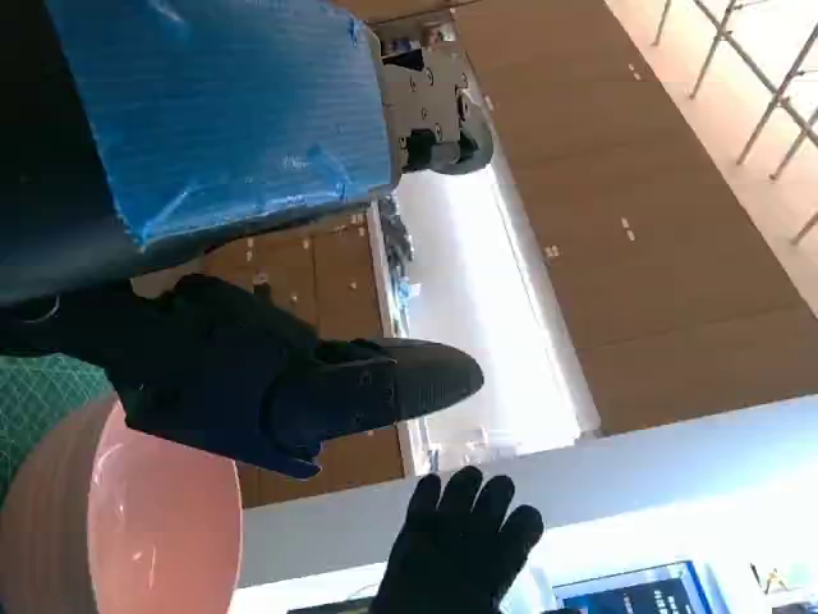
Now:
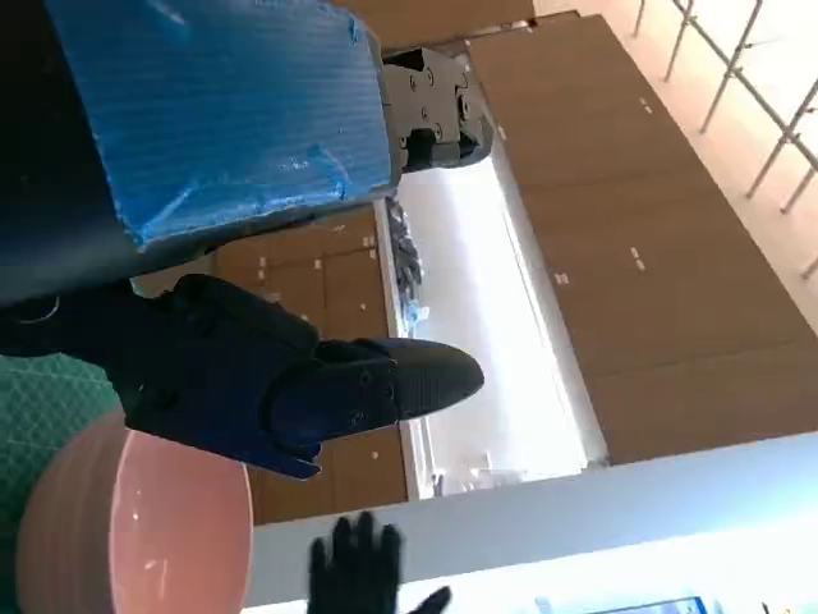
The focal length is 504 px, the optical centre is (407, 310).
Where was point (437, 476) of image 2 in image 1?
[433, 451]
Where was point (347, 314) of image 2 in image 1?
[338, 293]
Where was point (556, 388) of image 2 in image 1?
[550, 361]
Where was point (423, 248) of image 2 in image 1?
[413, 225]
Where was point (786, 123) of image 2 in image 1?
[776, 87]
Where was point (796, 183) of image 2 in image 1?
[786, 149]
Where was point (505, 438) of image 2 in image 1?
[500, 412]
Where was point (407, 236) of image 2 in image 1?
[396, 212]
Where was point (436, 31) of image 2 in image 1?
[420, 0]
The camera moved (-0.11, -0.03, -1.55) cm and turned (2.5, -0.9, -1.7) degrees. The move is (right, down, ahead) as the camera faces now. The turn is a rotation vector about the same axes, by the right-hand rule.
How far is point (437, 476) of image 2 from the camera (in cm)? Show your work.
Match in image 1: (433, 451)
Lens distortion: small
With the camera's turn undone = (433, 451) rotated by (-2.5, 0.9, 1.7) degrees = (437, 476)
Shift in x = 437 - 437 = 0 px, too small to triangulate
Depth ≈ 207.3 cm
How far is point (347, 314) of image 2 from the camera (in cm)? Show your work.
Match in image 1: (338, 293)
Lens distortion: small
With the camera's turn undone = (338, 293) rotated by (-2.5, 0.9, 1.7) degrees = (346, 313)
Shift in x = 346 - 347 = -1 px, too small to triangulate
Depth ≈ 218.1 cm
